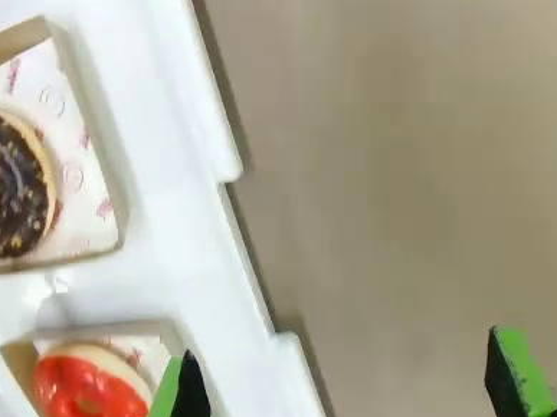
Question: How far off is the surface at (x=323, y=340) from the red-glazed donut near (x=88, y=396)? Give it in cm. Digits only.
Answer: 15.7

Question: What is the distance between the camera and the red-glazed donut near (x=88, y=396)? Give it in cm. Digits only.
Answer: 30.9

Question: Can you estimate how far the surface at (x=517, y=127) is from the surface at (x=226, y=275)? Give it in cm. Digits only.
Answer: 18.7

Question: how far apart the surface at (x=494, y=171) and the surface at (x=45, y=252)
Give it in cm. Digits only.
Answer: 27.1

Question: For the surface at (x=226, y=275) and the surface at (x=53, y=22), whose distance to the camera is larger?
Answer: surface at (x=226, y=275)

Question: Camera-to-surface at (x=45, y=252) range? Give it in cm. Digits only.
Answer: 29.7

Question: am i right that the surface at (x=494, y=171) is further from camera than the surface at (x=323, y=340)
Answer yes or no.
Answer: No

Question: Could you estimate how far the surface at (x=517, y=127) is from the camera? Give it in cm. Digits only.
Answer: 27.1

